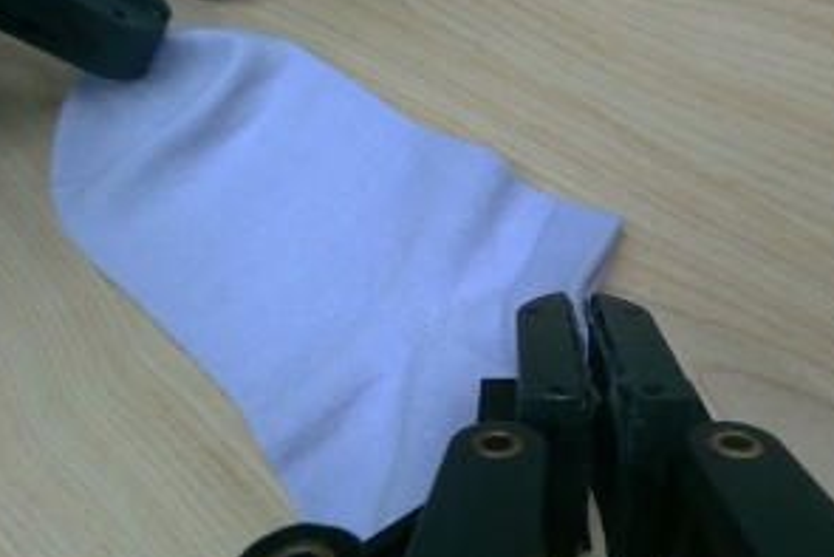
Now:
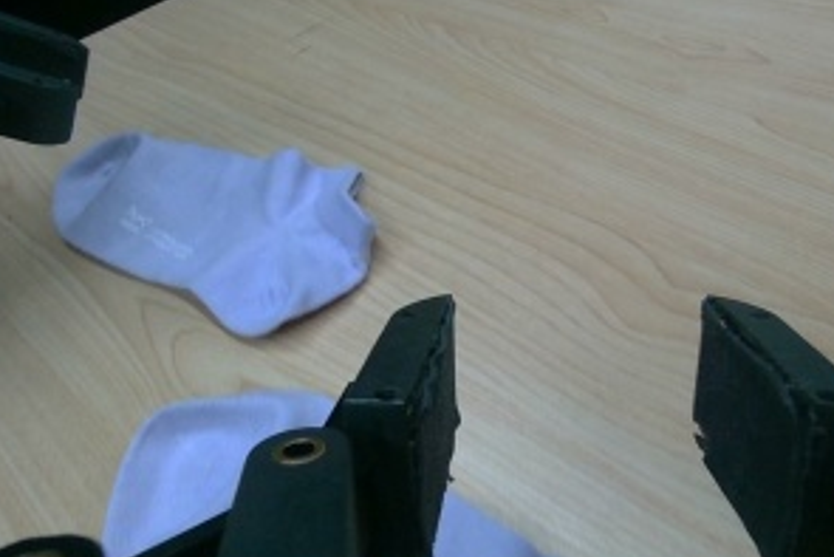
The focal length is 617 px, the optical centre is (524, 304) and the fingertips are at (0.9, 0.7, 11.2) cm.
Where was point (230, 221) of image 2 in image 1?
out of view
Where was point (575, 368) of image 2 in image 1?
[568, 20]
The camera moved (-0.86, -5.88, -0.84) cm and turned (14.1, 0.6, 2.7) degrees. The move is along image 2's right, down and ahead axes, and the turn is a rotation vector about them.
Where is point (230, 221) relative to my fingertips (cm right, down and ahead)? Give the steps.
Same point in image 1: out of view, so can't triangulate
Estimated depth ≈ 26.5 cm
Right of the camera = (x - centre x) · depth / focal length = (230 - 524) · 26.5 / 617 = -12.6 cm
Down from the camera = (y - centre y) · depth / focal length = (221 - 304) · 26.5 / 617 = -3.6 cm
Offset = (right, down, depth) - fingertips = (-12.6, -3.6, 26.5) - (0.9, 0.7, 11.2) = (-13.5, -4.3, 15.3) cm
Between the fingers? no
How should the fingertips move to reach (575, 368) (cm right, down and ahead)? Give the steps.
Same point in image 1: (568, 20)
Lens distortion: small
Without the rotation = (568, 20) rotated by (-14.1, -0.6, -2.7) degrees = (549, 187)
Shift in y = 187 - 368 = -181 px
Pixels from centre = 187 - 304 = -117 px
Depth = (focal length · move down - pixels from centre · move ahead) / shift = (617 · (-5.88) - (-117) · (-0.84)) / (-181) = (-3627.96 - 98.28) / (-181) = -3726.24 / (-181) = 20.6 cm
Right of the camera = (x - centre x) · depth / focal length = (575 - 524) · 20.6 / 617 = 1.7 cm
Down from the camera = (y - centre y) · depth / focal length = (368 - 304) · 20.6 / 617 = 2.1 cm
Offset = (right, down, depth) - fingertips = (1.7, 2.1, 20.6) - (0.9, 0.7, 11.2) = (0.8, 1.4, 9.4) cm
Between the fingers? no
